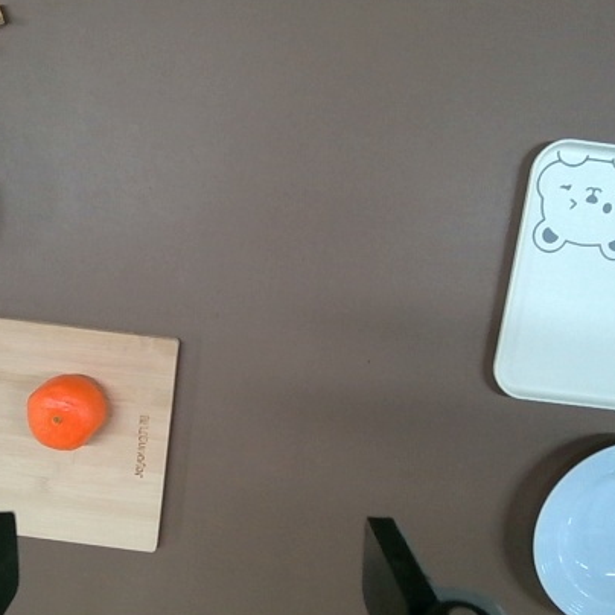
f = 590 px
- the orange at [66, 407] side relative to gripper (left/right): left
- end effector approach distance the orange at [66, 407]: 16 inches
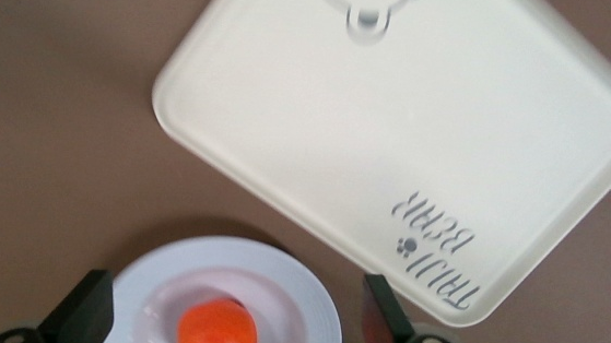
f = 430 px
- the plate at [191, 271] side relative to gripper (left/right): left
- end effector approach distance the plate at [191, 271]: 8 inches
